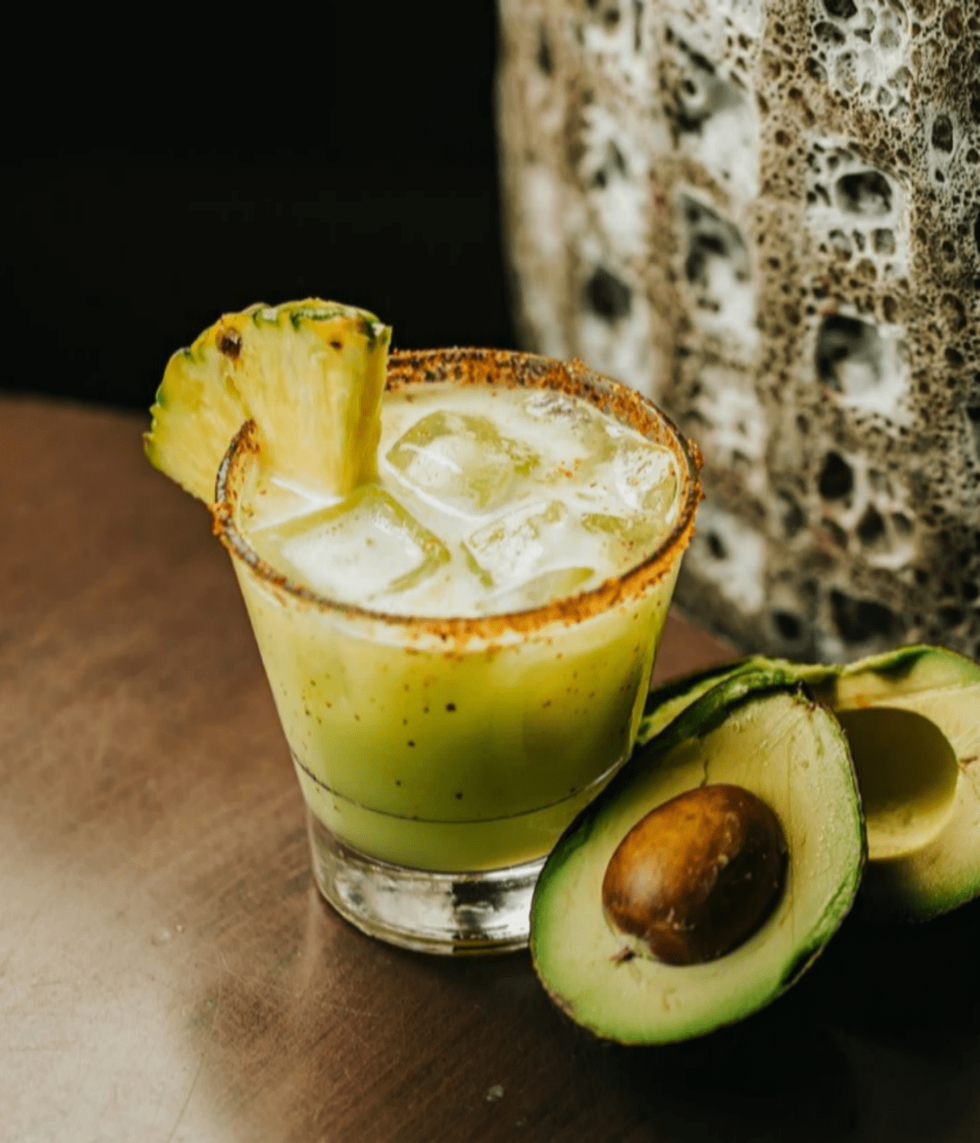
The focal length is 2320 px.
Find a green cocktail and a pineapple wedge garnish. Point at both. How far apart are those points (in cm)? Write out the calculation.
Green cocktail: at (461, 629), depth ≈ 41.8 cm
Pineapple wedge garnish: at (276, 392), depth ≈ 45.3 cm
Difference across the image ≈ 5.8 cm
Depth difference = 45.3 - 41.8 = 3.5 cm
Total distance = √(difference across the image² + depth difference²) = √(5.8² + 3.5²) = 6.8 cm
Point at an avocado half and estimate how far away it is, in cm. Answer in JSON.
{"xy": [671, 765], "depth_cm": 44.7}
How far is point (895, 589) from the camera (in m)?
0.569
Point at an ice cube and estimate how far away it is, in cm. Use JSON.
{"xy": [354, 549], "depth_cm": 44.9}
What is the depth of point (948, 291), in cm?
50.7
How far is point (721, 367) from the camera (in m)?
0.595
